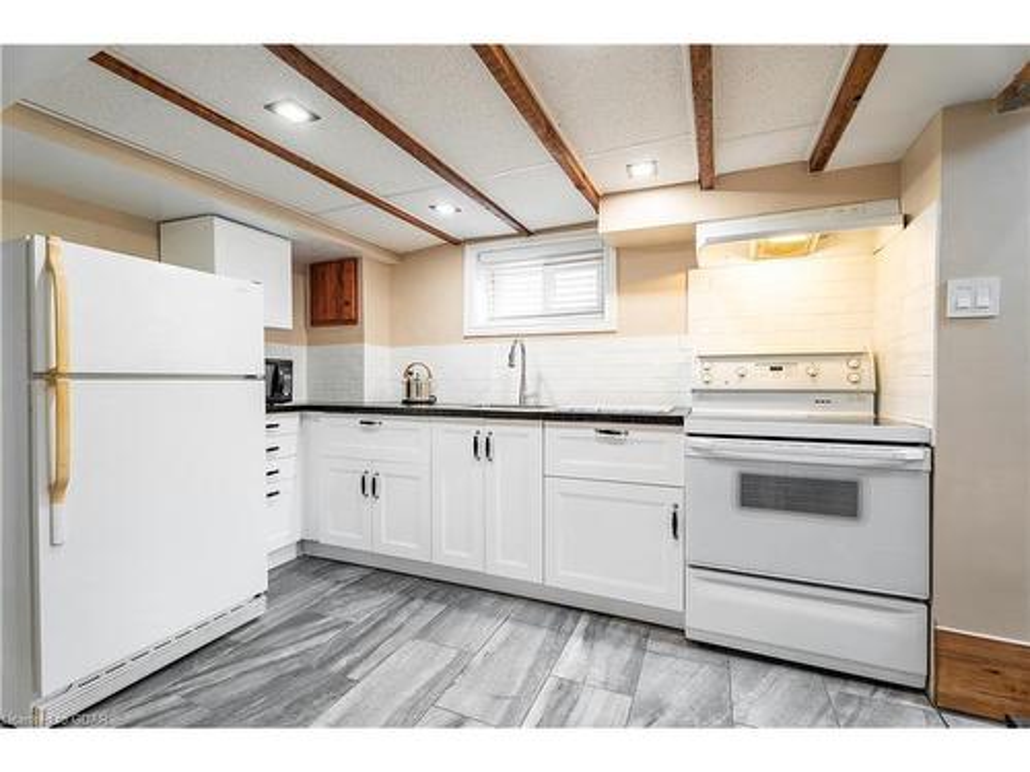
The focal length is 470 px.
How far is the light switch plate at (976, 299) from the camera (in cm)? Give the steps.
Opposite edges: (945, 297), (1000, 297)
Physical span ≈ 17.4 cm
Span in pixels = 1000 - 945 = 55 px
Depth = focal length * physical span / span in pixels = 470 * 17.4 / 55 = 148.7 cm
